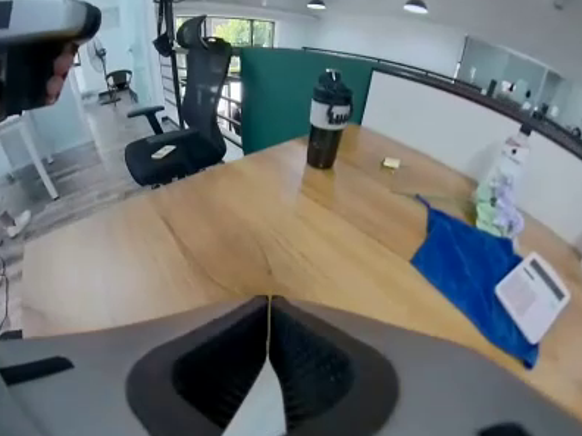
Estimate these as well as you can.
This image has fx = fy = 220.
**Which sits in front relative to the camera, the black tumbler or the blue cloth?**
Between the black tumbler and the blue cloth, the lens is nearest to the blue cloth.

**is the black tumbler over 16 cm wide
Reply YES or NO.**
NO

